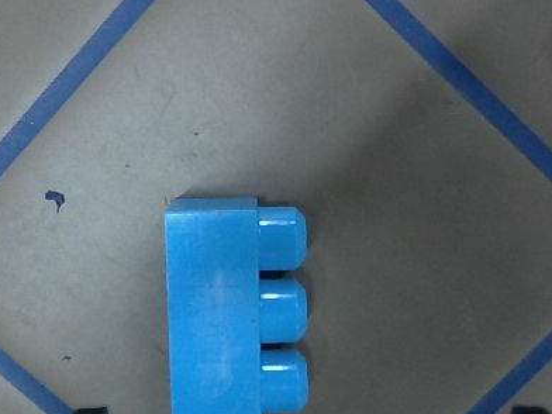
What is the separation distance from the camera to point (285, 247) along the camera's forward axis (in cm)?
26.8

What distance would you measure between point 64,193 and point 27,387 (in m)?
0.094

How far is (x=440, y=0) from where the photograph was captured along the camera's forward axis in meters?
0.276

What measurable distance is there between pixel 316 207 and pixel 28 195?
12.8cm

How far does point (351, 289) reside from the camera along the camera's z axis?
0.981 feet

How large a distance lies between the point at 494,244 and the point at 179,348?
14.6 cm

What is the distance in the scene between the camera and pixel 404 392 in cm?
30.8

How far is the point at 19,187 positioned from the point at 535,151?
0.229 metres

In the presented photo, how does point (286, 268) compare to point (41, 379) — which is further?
point (41, 379)

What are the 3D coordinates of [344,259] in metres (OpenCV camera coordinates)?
(0.031, 0.024, 0.296)

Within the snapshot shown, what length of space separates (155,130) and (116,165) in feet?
0.078

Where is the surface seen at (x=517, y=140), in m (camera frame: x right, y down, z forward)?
(0.106, -0.029, 0.287)

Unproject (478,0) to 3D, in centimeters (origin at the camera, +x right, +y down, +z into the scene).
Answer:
(8.6, -8.8, 27.6)

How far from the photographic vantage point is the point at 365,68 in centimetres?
28.1

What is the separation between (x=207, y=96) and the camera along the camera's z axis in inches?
11.11

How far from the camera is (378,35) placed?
0.278 meters

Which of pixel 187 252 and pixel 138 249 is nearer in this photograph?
pixel 187 252

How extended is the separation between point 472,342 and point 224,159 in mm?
141

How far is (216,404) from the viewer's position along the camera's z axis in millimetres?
274

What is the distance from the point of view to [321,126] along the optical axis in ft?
0.936

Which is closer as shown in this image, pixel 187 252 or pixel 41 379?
pixel 187 252
